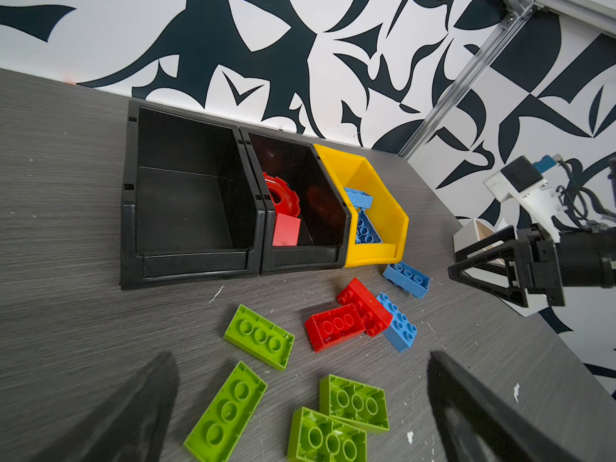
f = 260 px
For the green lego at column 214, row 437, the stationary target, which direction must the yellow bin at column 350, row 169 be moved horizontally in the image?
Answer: left
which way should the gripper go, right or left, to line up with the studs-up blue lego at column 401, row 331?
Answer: right
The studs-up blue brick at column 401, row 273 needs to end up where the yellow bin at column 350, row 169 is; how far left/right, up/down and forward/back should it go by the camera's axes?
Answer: 64 mm left, 166 mm up, 79 mm forward
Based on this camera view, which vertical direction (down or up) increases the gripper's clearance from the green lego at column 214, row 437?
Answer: up
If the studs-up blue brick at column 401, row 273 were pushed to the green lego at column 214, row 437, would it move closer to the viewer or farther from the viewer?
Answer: closer
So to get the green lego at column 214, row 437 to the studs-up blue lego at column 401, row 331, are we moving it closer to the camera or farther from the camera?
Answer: farther
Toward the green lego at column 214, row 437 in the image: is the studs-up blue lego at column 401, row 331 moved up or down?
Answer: down
